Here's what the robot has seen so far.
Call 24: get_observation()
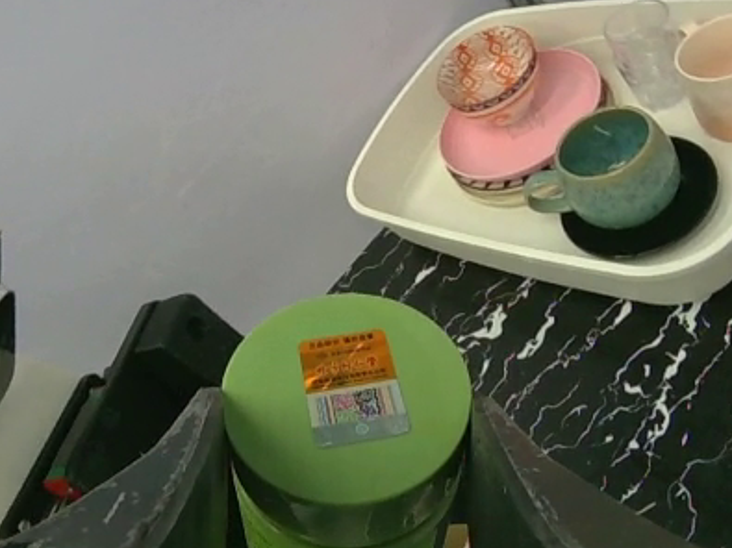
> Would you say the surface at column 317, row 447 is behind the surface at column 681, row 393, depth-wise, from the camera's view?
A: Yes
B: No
B
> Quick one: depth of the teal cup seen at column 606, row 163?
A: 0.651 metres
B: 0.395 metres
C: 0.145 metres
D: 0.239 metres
A
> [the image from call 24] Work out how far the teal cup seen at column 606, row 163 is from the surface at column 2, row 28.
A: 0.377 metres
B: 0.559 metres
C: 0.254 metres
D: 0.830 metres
B
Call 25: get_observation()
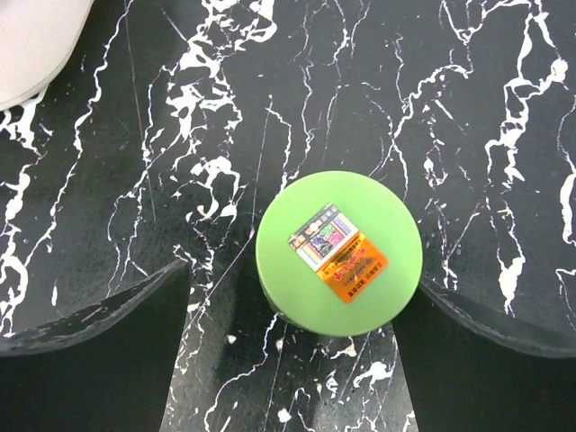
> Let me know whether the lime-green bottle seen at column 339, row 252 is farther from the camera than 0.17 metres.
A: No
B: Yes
A
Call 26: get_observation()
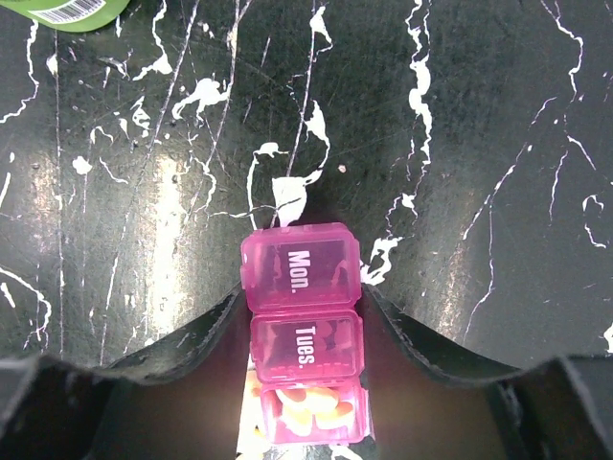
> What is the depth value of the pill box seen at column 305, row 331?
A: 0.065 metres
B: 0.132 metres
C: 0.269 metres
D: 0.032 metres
B
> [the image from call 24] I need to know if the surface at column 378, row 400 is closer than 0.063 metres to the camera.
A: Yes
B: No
B
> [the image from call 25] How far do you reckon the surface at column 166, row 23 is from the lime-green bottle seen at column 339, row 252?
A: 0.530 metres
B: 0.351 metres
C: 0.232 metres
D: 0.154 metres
C
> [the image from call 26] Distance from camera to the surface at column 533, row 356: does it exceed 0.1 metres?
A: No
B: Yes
B
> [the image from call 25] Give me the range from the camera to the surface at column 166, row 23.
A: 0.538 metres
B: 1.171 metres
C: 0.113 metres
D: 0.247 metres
D
